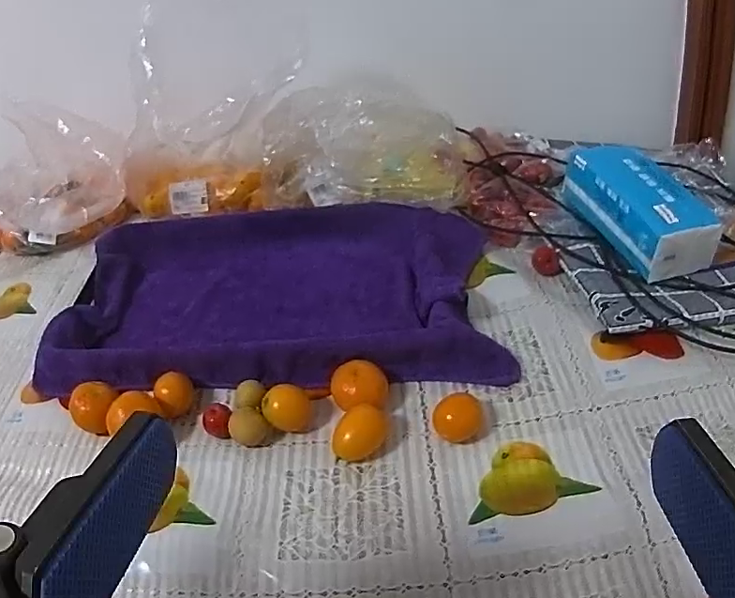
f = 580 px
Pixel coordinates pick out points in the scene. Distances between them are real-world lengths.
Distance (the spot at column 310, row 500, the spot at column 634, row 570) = 8 in.
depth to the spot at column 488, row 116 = 28 in.
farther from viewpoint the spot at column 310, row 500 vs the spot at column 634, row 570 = The spot at column 310, row 500.
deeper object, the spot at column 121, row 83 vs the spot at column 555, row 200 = The spot at column 121, row 83.
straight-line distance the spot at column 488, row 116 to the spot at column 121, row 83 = 19 in.
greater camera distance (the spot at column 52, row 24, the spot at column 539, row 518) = The spot at column 52, row 24.
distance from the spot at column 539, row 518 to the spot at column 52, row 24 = 30 in.
